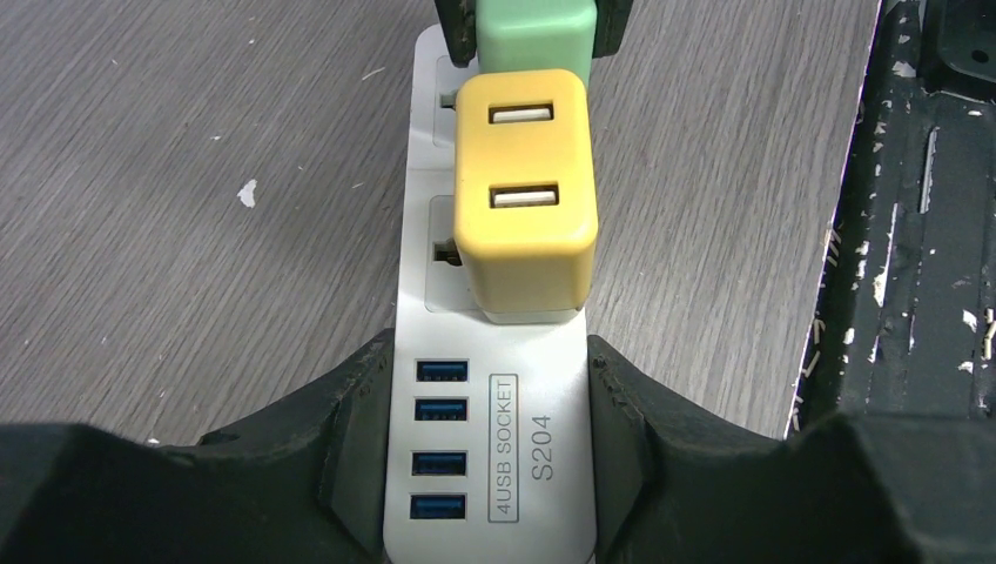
> Picture a shutter sliding up over the image from the bottom. Which gets covered first: the strip at column 493, row 470 or the yellow USB plug at column 523, row 200?
The strip.
> Discarding the one that sits lower in the picture, which of the yellow USB plug at column 523, row 200 or the strip at column 493, row 470 is kept?
The yellow USB plug.
